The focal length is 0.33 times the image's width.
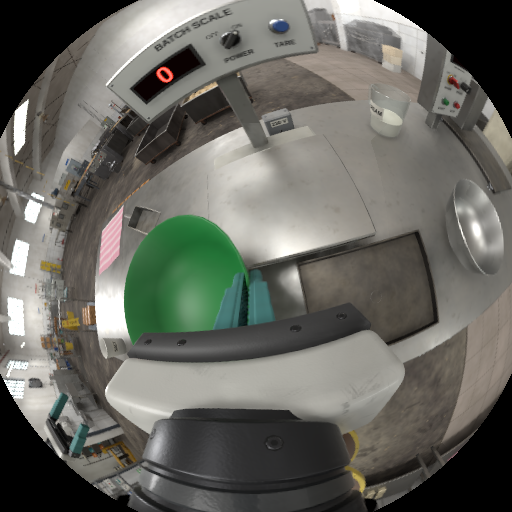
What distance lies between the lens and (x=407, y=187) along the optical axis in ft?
0.880

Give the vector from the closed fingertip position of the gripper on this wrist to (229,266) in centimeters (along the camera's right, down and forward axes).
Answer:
(-3.0, -1.3, 5.3)

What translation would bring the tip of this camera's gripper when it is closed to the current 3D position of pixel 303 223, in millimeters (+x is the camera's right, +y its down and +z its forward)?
(86, -82, 88)

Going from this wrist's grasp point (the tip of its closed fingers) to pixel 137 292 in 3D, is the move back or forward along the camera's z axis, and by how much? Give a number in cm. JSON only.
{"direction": "forward", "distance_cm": 4.3}

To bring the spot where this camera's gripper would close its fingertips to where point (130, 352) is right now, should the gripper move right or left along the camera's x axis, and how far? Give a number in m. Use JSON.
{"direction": "left", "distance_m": 0.053}

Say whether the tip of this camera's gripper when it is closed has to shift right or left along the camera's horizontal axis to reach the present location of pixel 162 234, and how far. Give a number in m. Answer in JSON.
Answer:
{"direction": "left", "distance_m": 0.129}

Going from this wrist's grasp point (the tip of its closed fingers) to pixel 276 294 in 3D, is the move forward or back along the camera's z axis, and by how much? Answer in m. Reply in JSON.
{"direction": "forward", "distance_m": 0.148}

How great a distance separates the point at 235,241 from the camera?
307 mm

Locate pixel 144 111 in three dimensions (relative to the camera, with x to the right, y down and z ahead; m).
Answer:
(-0.207, -0.268, 0.183)

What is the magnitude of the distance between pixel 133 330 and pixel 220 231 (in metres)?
0.210

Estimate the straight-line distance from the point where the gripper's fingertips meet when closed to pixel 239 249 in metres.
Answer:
0.126

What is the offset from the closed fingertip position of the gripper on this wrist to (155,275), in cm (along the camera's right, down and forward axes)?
(-16.3, 0.5, 6.9)

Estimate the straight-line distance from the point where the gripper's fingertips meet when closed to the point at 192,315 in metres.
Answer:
0.142

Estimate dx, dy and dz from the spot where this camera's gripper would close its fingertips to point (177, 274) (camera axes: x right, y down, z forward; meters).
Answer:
(-0.127, 0.004, 0.085)

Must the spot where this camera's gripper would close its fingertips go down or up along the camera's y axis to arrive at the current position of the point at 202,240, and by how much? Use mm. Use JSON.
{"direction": "up", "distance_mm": 50}

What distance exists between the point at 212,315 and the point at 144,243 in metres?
0.152

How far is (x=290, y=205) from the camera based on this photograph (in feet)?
0.938

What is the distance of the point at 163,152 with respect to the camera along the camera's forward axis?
2346 mm

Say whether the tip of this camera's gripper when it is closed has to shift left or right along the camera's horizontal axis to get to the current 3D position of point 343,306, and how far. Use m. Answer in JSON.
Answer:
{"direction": "right", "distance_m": 0.048}

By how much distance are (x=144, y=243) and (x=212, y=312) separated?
14.9 centimetres
